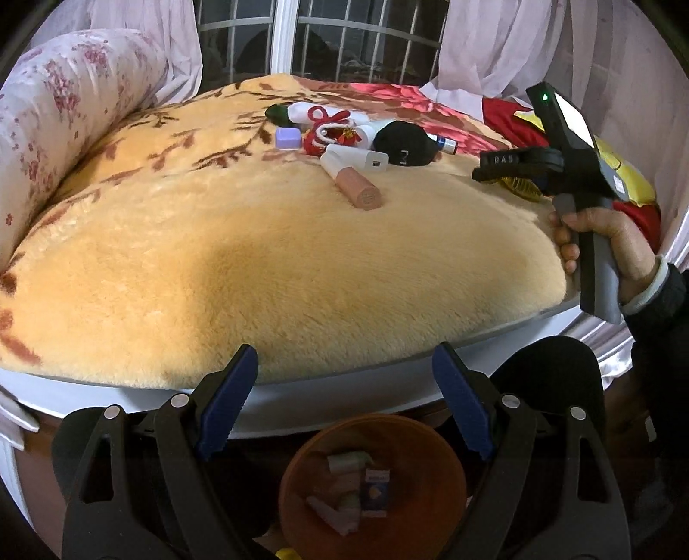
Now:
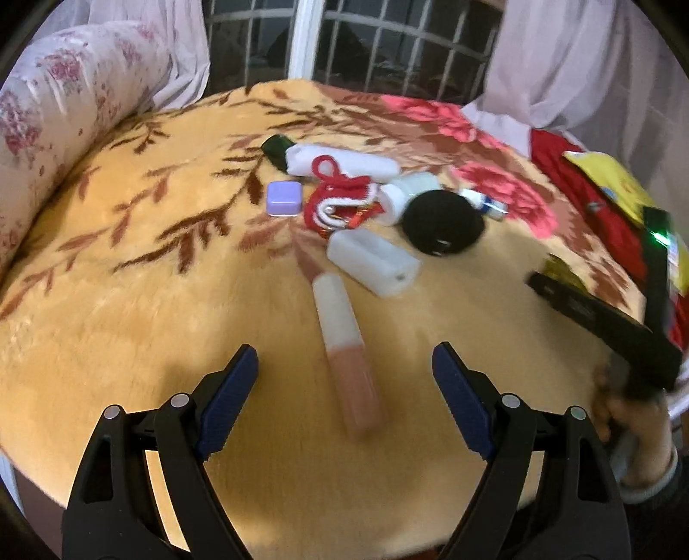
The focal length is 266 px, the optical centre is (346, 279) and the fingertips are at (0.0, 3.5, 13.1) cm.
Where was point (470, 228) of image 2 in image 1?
[426, 144]
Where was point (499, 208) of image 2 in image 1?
[452, 144]
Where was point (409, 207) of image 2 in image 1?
[378, 135]
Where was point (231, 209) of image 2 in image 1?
[250, 146]
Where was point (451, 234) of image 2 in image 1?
[411, 146]
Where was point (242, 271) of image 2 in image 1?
[267, 166]
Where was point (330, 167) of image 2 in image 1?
[321, 113]
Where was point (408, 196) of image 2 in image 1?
[377, 129]
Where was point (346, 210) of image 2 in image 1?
[334, 133]
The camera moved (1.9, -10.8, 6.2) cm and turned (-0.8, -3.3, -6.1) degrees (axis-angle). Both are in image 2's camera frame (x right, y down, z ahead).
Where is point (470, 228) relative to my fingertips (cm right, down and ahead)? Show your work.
In image 1: (426, 144)
Lens distortion: too large to triangulate
Depth ≈ 20.1 cm
Right of the camera ≈ 10.3 cm
Down from the camera ≈ -4.2 cm
Offset = (right, down, depth) - fingertips = (10.3, -4.2, 20.1) - (0.0, 3.5, 13.1) = (10.3, -7.7, 7.0) cm
If I closed now, would that point be between the fingertips? no
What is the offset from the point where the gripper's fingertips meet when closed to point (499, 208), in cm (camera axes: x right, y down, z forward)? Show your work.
In image 1: (452, 144)
Lens distortion: too large to triangulate
Depth ≈ 27.0 cm
Right of the camera ≈ 18.2 cm
Down from the camera ≈ -8.5 cm
Offset = (right, down, depth) - fingertips = (18.2, -8.5, 27.0) - (0.0, 3.5, 13.1) = (18.2, -12.0, 13.9) cm
If I closed now, would that point be between the fingertips? no
